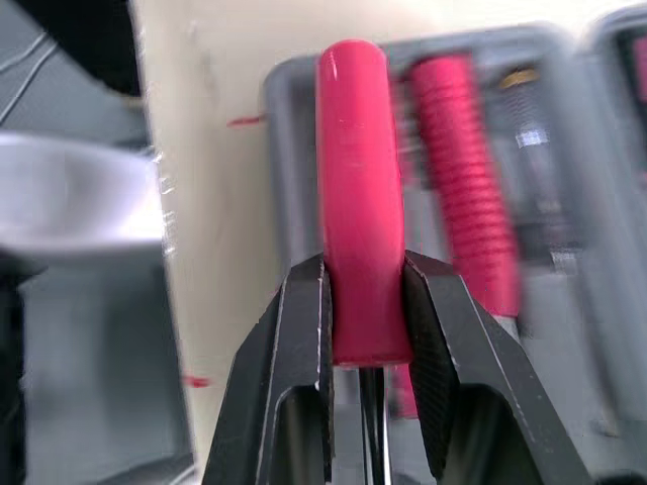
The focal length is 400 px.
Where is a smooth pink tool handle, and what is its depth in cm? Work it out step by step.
Location: (355, 153)
Edge pixels: (320, 206), (401, 200)
Size in the image = sqrt((401 - 320)**2 + (206 - 200)**2) = 81 px
Actual size ~ 1.9 cm
Depth = focal length * actual size / size in the image = 400 * 1.9 / 81 = 9.4 cm
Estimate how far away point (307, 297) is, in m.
0.073
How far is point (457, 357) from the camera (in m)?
0.060
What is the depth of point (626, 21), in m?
0.147
